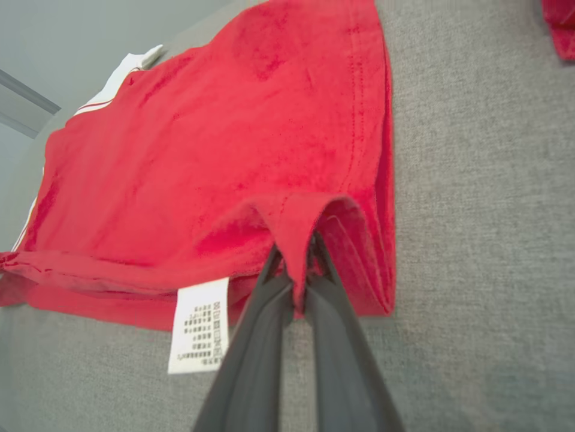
Quick one: the point at (425, 294) nearer the lens than the point at (163, 218)? Yes.
How far away does the point at (166, 267) sit from the point where this was shot (centimetres)? 17.6
Figure out whether the point at (363, 294) or the point at (226, 55) is nearer the camera. point at (363, 294)
depth from camera for the point at (195, 254)
(Unit: centimetres) 16.5
What is the distance between the point at (195, 254) and the point at (425, 294), measured point to point (centimetres)? 11.6
What distance is the point at (554, 311) from the camera at (centimetres)? 9.3
How far would I have to move to get from the point at (554, 311) to the point at (363, 294) in a straight line (centimetres)? 6.1
Next, the distance between the point at (166, 267) and the point at (163, 218). (Unit: centimetres) 3.5
